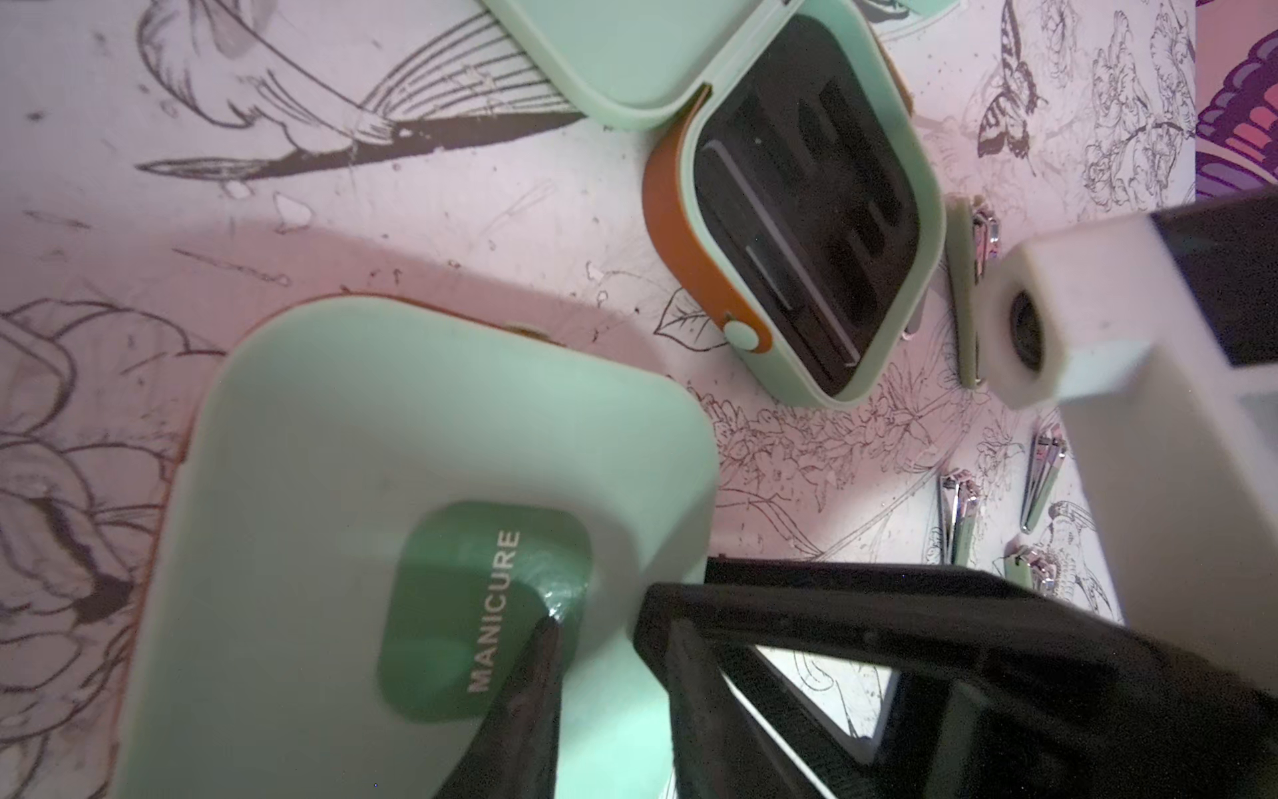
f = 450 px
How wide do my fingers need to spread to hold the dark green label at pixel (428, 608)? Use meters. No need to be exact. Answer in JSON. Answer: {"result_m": 0.04}
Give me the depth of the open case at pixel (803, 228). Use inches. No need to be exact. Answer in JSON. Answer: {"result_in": 6}
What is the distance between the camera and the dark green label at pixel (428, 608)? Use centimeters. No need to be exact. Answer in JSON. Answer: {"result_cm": 8}
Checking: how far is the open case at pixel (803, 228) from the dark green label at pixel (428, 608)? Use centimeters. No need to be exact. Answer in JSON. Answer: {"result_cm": 15}
